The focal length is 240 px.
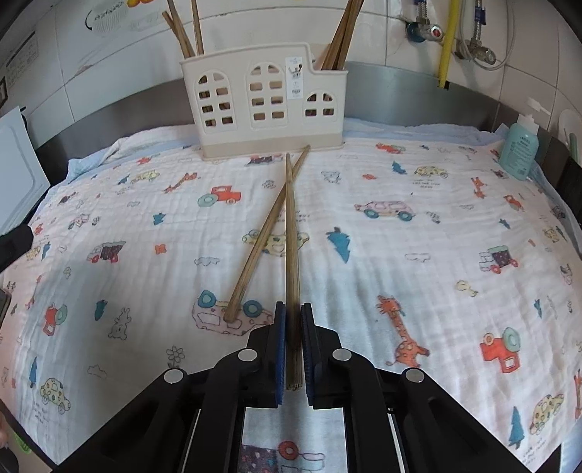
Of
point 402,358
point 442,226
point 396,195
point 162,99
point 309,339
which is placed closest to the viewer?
point 309,339

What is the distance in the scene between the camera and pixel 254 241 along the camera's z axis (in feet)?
0.603

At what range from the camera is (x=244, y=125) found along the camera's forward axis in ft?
0.866

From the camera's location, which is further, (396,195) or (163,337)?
(396,195)

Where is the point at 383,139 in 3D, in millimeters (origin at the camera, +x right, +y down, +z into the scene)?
(141, -150, 326)

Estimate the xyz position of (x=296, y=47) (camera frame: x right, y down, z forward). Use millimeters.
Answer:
(6, -203, 196)

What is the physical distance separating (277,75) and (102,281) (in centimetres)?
27.1

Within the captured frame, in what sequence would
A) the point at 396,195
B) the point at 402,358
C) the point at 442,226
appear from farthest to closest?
1. the point at 396,195
2. the point at 442,226
3. the point at 402,358

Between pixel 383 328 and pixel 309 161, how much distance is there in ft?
0.674

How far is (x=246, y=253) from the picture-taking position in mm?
175

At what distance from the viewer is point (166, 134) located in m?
0.352

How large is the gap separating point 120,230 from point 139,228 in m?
0.027

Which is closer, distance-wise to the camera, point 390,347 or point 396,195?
point 390,347

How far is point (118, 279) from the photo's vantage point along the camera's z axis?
0.162m

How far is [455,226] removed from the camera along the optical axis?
0.188 metres

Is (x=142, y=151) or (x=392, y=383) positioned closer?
(x=392, y=383)

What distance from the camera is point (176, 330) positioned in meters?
0.132

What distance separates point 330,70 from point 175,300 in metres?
0.276

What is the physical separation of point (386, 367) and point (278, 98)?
10.81 inches

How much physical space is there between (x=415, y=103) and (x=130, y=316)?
523mm

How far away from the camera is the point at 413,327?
0.127 metres

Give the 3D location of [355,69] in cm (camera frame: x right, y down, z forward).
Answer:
(10.9, -28.7, 32.3)

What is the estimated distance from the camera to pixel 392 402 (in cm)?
5.9
